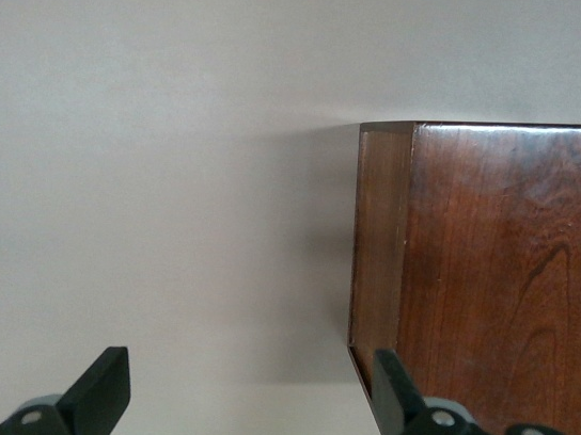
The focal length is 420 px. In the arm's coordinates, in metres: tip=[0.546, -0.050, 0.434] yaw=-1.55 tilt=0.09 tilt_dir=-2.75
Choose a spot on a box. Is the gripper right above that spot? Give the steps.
Box: pixel (498, 275)
Going straight down, the gripper lands at: (260, 206)
Error right in the image ≈ 0.235 m
Error up in the image ≈ -0.042 m
Image right, in the arm's axes = (cos(yaw), sin(yaw)) = (cos(-1.55), sin(-1.55)) = (0.021, -1.000)
Image up, in the arm's axes = (-sin(yaw), cos(yaw)) = (1.000, 0.021)
Move = error right × image right + error up × image up = 0.235 × (0.021, -1.000) + (-0.042) × (1.000, 0.021) = (-0.037, -0.236) m
New position = tip + move = (0.546, -0.050) + (-0.037, -0.236) = (0.509, -0.286) m
Length of the move = √((-0.037)² + (-0.236)²) = 0.239 m
Lined up (within 0.02 m)? 0.239 ≥ 0.02, so no
